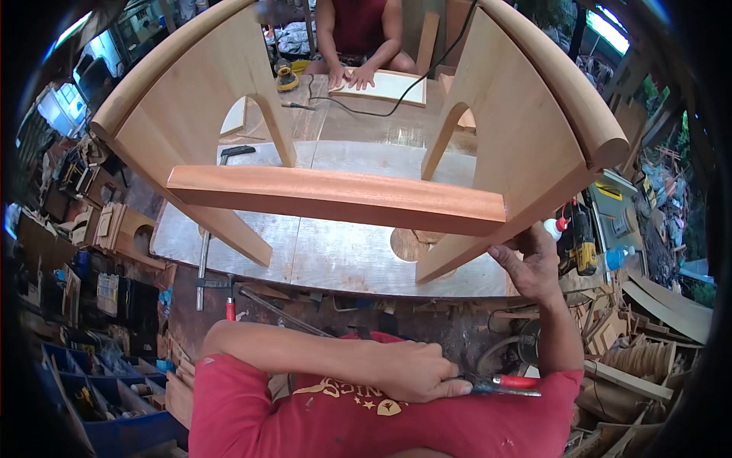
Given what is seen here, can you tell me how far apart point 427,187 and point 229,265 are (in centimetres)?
62.1

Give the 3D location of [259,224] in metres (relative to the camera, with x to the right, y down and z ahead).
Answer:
(-0.316, -0.002, 0.646)

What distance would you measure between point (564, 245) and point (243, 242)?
965 millimetres

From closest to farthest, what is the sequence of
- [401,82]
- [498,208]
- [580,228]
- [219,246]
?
[498,208] < [580,228] < [219,246] < [401,82]

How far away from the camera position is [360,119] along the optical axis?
32.27 inches

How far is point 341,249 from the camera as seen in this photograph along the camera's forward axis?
0.626 m

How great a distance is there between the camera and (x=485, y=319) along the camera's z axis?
4.267 feet

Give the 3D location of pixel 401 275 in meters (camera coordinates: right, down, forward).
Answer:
(0.091, 0.133, 0.602)

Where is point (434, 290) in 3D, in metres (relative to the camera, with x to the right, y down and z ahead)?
(0.183, 0.174, 0.590)

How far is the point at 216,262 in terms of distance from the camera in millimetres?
601

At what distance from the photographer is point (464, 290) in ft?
1.924

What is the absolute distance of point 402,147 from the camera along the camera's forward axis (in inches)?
30.21

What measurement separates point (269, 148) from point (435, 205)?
72.7 cm

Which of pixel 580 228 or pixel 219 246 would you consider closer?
pixel 580 228

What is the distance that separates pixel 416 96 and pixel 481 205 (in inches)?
32.52

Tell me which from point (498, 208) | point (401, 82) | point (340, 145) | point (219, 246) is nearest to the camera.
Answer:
point (498, 208)

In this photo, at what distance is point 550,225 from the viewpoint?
0.504m

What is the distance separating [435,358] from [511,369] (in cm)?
164.8

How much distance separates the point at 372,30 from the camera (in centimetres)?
98.3

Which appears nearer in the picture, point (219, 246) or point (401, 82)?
point (219, 246)

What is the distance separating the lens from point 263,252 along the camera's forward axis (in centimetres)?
54.7

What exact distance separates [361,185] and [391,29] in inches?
44.45
